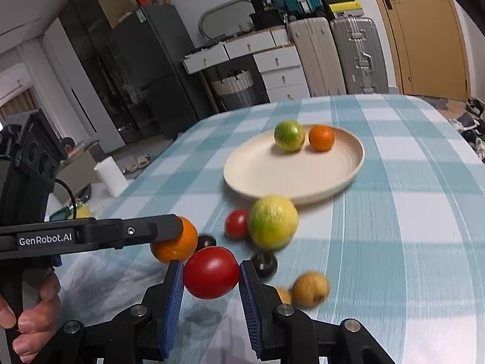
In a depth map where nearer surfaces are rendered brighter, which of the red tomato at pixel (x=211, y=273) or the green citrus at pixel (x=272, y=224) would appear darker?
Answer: the green citrus
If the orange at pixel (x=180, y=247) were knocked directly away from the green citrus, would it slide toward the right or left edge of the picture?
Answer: left
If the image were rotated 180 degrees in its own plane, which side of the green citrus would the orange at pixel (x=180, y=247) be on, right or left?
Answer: right
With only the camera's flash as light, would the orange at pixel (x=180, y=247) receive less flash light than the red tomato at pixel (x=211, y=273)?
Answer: yes
